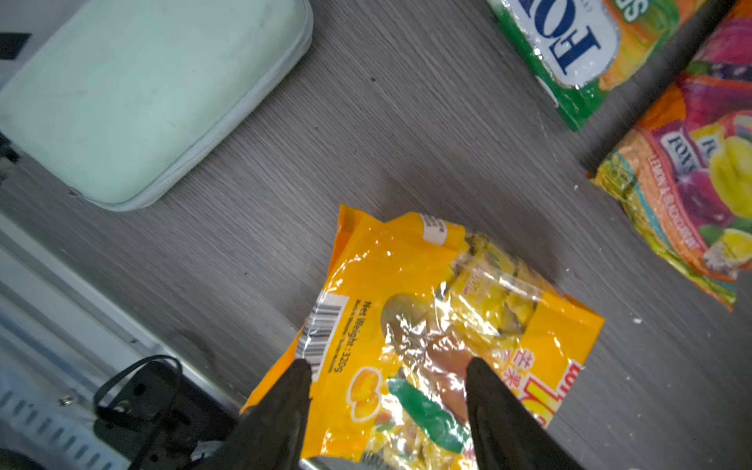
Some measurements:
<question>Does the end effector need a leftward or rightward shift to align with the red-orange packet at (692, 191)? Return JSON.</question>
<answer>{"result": "right"}</answer>
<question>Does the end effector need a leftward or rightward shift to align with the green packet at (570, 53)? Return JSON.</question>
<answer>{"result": "right"}</answer>
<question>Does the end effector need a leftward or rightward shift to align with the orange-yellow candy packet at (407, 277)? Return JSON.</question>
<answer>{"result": "right"}</answer>
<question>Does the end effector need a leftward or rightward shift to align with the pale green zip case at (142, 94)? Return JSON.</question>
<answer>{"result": "left"}</answer>
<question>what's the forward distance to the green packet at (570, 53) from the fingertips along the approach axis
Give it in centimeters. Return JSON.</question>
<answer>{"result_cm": 11.6}</answer>
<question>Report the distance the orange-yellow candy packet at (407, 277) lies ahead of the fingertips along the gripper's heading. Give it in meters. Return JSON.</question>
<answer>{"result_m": 0.047}</answer>
